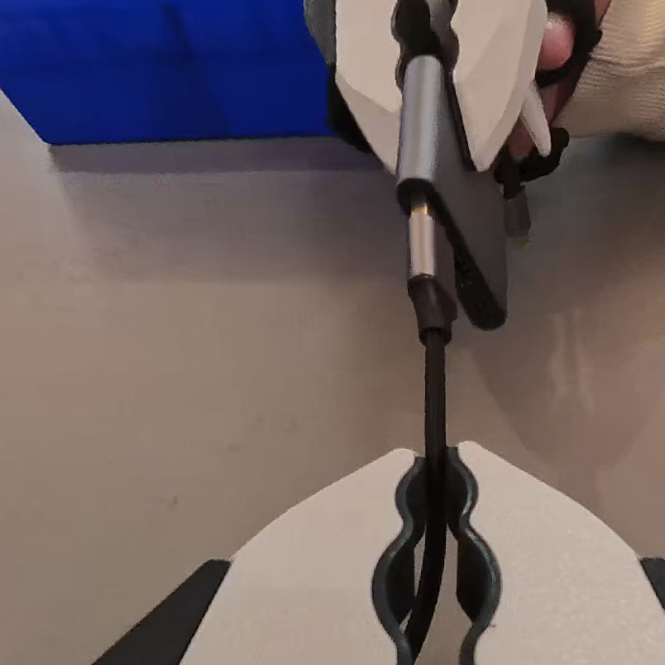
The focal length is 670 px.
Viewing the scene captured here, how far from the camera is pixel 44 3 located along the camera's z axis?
43.2 centimetres

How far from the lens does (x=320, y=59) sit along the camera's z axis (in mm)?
408

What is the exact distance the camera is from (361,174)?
416mm

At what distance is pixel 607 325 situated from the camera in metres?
0.29

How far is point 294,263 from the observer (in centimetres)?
37.6

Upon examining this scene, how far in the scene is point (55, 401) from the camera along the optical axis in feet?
1.15
